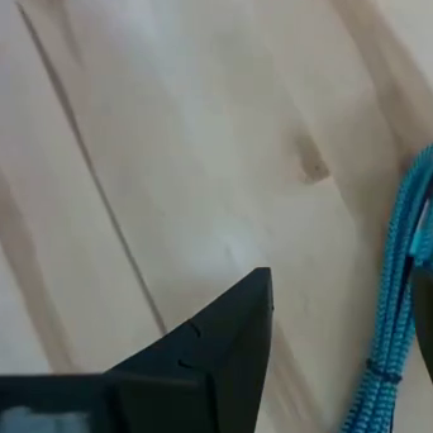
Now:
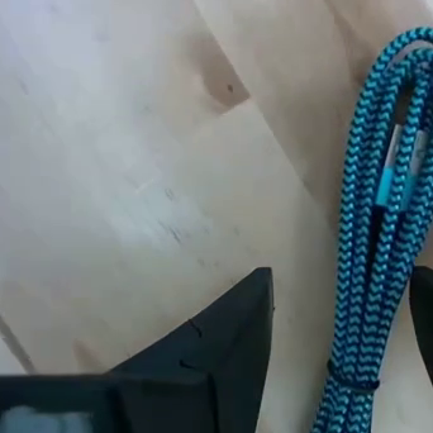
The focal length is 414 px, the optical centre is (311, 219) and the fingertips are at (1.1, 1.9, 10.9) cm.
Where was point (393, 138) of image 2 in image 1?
[424, 209]
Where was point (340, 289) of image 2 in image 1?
[379, 308]
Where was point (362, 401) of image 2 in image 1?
[388, 388]
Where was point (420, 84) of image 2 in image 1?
out of view
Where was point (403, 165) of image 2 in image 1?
[429, 227]
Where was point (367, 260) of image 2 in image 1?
[400, 289]
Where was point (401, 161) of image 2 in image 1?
[429, 225]
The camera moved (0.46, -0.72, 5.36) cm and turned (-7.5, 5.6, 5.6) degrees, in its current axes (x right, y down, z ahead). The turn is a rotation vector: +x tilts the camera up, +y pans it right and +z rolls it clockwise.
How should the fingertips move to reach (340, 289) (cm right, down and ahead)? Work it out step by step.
Same point in image 1: (379, 308)
Lens distortion: small
Corrected for the turn = (379, 308) rotated by (7.5, -5.6, -5.6) degrees = (343, 247)
Shift in y = 247 - 289 = -42 px
Pixels from centre = 247 - 219 = 28 px
Depth = (focal length × move down - pixels from centre × move ahead) / shift = (414 × (-0.72) - 28 × 5.36) / (-42) = (-298.08 - 150.08) / (-42) = -448.16 / (-42) = 10.7 cm
Right of the camera = (x - centre x) × depth / focal length = (340 - 311) × 10.7 / 414 = 0.7 cm
Down from the camera = (y - centre y) × depth / focal length = (289 - 219) × 10.7 / 414 = 1.8 cm
From the fingertips = (right, down, depth) - fingertips = (0.7, 1.8, 10.7) - (1.1, 1.9, 10.9) = (-0.4, -0.1, -0.2) cm
Would the fingertips close on that exact spot? yes
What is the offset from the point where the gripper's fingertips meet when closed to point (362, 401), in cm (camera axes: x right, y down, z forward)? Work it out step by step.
Same point in image 1: (388, 388)
Lens distortion: small
Corrected for the turn = (388, 388) rotated by (7.5, -5.6, -5.6) degrees = (357, 320)
Shift in y = 320 - 401 = -81 px
Pixels from centre = 320 - 219 = 101 px
Depth = (focal length × move down - pixels from centre × move ahead) / shift = (414 × (-0.72) - 101 × 5.36) / (-81) = (-298.08 - 541.36) / (-81) = -839.44 / (-81) = 10.4 cm
Right of the camera = (x - centre x) × depth / focal length = (362 - 311) × 10.4 / 414 = 1.3 cm
Down from the camera = (y - centre y) × depth / focal length = (401 - 219) × 10.4 / 414 = 4.6 cm
From the fingertips = (right, down, depth) - fingertips = (1.3, 4.6, 10.4) - (1.1, 1.9, 10.9) = (0.2, 2.7, -0.5) cm
Would the fingertips close on that exact spot? no
